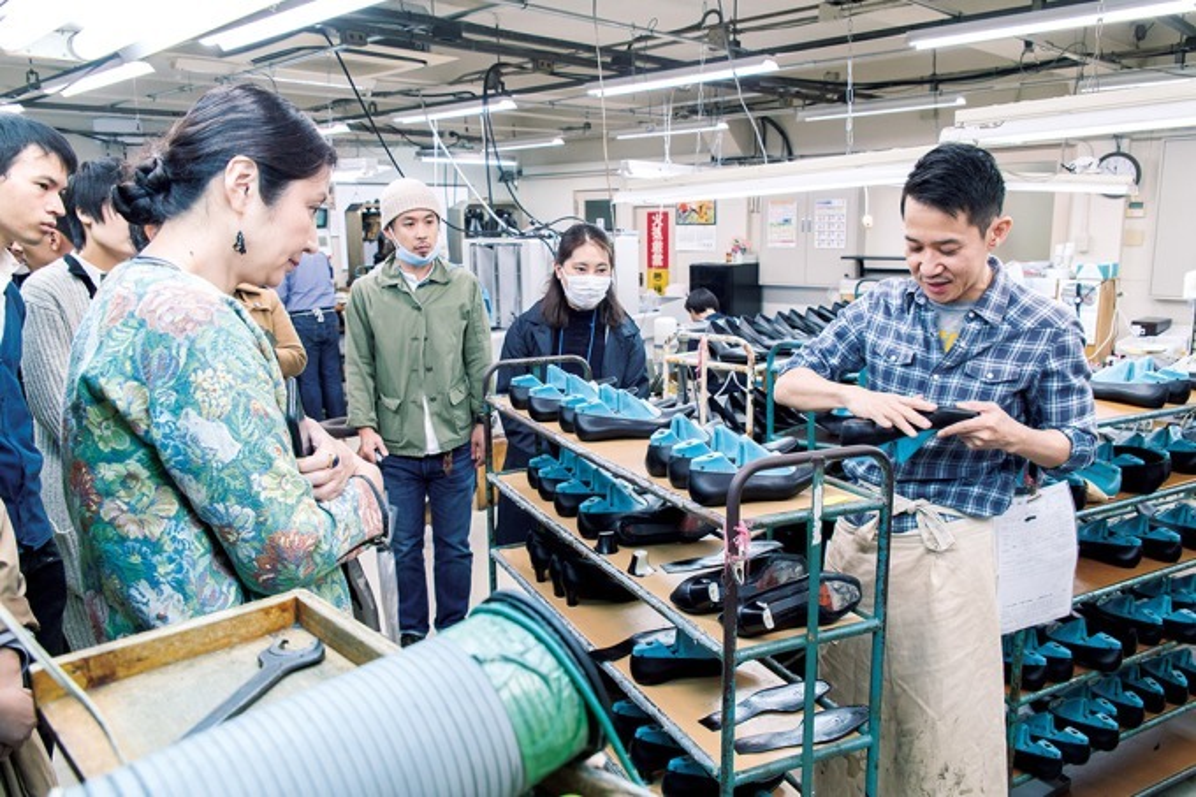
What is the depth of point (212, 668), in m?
0.889
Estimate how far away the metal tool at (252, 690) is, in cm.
87.0
